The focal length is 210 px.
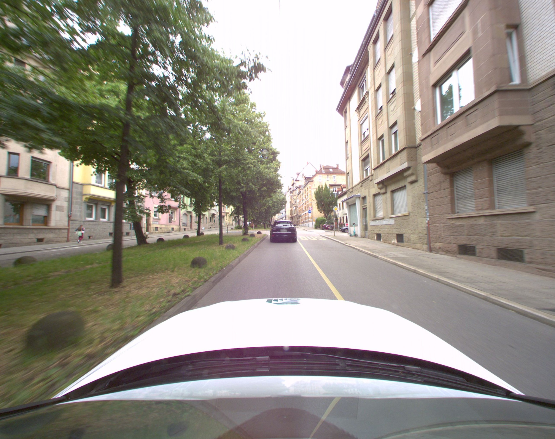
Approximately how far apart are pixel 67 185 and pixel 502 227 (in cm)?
2758

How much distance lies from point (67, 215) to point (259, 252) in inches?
738

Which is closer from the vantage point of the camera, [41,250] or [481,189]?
[481,189]

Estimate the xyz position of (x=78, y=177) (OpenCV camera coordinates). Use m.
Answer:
(-17.90, -3.76, 19.10)

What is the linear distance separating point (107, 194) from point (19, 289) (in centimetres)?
2139

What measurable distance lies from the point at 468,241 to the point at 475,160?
2773 mm

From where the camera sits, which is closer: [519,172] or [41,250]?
[519,172]

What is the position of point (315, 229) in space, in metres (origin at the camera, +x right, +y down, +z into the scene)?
(7.69, 1.93, 42.67)

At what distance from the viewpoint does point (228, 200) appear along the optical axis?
1860 cm

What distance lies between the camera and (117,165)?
4657mm

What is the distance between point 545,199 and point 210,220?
53951 millimetres

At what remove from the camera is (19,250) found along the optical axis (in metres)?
13.9

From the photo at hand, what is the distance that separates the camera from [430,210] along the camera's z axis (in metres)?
9.25

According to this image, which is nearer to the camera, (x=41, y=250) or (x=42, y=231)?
(x=41, y=250)

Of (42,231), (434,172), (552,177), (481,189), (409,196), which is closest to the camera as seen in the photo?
(552,177)

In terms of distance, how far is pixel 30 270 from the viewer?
5870 millimetres

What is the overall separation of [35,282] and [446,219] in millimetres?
12754

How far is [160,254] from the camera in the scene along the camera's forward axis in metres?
8.22

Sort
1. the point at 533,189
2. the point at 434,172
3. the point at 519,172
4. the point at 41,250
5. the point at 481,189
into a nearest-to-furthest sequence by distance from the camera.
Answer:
1. the point at 533,189
2. the point at 519,172
3. the point at 481,189
4. the point at 434,172
5. the point at 41,250

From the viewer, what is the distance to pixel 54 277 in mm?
5075

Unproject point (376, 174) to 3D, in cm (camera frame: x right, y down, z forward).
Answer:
(644, -289, 1356)

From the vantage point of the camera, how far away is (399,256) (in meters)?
8.34

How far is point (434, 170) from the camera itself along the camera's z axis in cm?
898
